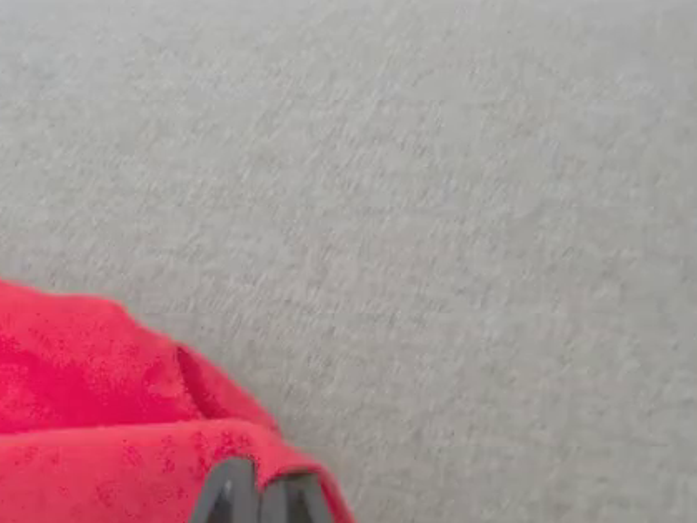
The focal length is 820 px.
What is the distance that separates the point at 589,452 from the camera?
0.20 meters

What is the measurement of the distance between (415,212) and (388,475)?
0.307 ft

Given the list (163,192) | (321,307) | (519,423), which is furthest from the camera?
(163,192)

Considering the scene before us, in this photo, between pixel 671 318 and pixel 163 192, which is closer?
pixel 671 318

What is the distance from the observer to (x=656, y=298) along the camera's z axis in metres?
0.23

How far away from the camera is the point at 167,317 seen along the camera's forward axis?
239 millimetres

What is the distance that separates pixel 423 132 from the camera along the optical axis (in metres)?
0.29

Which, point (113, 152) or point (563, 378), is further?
point (113, 152)

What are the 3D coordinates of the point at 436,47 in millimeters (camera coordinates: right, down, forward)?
(33, -82, 338)

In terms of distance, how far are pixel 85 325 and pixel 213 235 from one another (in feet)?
0.28

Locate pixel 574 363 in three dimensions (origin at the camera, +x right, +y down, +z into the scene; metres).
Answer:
(0.058, 0.027, 0.217)

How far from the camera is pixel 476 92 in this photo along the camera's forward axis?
0.31 meters

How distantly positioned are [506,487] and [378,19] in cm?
22.6

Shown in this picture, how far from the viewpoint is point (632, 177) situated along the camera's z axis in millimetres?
267

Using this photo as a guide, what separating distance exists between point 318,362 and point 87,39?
0.730 ft

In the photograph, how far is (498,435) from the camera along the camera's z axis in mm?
204

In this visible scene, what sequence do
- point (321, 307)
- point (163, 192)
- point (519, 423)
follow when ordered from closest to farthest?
1. point (519, 423)
2. point (321, 307)
3. point (163, 192)

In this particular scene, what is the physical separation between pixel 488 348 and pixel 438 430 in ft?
0.10

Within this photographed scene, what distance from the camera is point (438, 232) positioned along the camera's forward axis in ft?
0.84

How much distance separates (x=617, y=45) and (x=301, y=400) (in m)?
0.19

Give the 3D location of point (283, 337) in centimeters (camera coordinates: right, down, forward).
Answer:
(-1.9, 2.1, 23.0)

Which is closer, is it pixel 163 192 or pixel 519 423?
pixel 519 423

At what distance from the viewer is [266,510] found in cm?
8.9
